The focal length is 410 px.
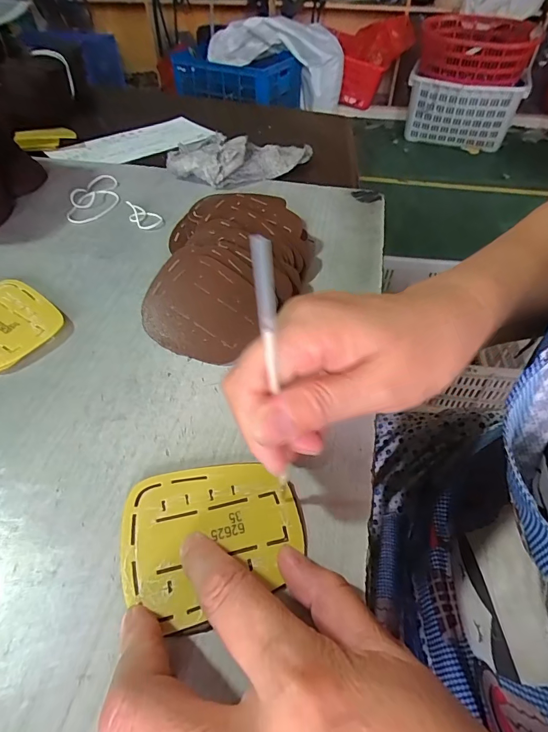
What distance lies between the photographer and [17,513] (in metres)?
0.20

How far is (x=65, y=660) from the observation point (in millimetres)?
163

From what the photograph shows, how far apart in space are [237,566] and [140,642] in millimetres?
42

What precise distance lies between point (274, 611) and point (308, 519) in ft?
0.23

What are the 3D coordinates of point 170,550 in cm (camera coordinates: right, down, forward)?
(-4.9, 8.6, 19.0)

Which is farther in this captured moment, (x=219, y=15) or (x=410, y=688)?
(x=219, y=15)

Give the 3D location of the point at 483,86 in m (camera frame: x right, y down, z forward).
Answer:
(1.080, -1.437, 2.090)

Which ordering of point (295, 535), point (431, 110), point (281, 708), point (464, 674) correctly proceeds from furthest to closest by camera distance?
point (431, 110) → point (464, 674) → point (295, 535) → point (281, 708)

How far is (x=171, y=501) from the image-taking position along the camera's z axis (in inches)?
8.07

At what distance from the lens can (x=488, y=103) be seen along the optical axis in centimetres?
215.8

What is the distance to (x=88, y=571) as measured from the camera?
18.6cm

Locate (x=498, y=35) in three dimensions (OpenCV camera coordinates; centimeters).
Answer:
(116.2, -170.9, 210.8)

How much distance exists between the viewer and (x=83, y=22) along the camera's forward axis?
6.674 feet

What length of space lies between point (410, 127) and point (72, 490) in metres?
2.77

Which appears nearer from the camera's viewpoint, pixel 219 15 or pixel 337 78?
pixel 219 15

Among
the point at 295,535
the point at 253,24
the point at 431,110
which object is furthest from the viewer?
the point at 431,110

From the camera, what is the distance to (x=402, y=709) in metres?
0.12

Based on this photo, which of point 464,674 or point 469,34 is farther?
point 469,34

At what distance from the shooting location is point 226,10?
6.690 ft

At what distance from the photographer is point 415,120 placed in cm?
235.2

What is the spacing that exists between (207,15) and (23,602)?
8.767 feet

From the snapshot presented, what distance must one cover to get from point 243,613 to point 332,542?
72mm

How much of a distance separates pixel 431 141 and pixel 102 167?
8.324 ft
